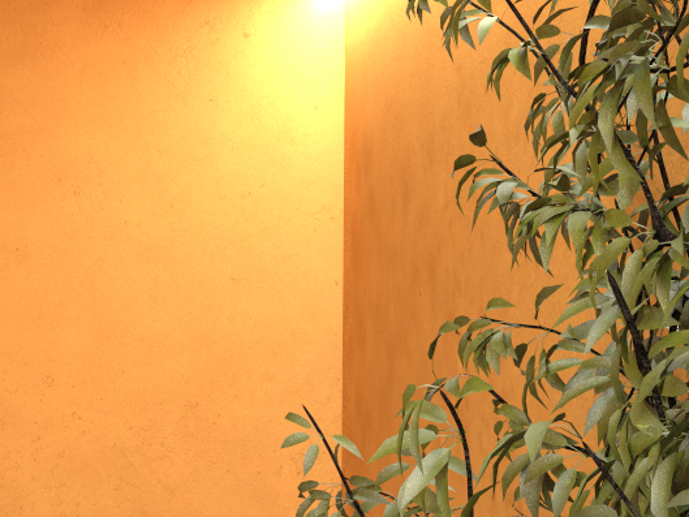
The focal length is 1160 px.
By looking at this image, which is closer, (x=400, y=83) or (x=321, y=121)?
(x=400, y=83)

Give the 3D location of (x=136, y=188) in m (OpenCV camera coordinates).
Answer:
(-0.83, -0.28, 4.68)

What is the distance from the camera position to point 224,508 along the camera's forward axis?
4.73 metres

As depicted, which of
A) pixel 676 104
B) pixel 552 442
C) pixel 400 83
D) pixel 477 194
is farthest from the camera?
pixel 400 83

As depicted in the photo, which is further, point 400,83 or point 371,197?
point 371,197

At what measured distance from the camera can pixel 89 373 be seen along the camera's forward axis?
4.64m

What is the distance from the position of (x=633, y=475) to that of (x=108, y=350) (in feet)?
12.5

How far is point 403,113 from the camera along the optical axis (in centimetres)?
376

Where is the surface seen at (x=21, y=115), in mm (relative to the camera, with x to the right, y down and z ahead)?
(-1259, -558, 4603)

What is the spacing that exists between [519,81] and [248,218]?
2.29 meters

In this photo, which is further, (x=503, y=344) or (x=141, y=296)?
(x=141, y=296)

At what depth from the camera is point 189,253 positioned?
15.5ft

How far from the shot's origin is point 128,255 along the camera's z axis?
4.67 m

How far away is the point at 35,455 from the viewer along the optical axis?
15.1 feet

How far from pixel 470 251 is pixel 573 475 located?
1605 mm

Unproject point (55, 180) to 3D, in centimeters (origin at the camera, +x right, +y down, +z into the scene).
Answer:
(-114, -31, 462)

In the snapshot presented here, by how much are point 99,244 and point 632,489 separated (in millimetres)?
3822

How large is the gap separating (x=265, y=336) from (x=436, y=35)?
181 cm

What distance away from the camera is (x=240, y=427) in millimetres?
4743

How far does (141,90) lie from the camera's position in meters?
4.68

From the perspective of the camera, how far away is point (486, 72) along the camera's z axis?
9.41 ft

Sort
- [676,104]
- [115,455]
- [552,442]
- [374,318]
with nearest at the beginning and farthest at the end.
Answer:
[552,442] < [676,104] < [374,318] < [115,455]

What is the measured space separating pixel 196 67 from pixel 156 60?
16 cm
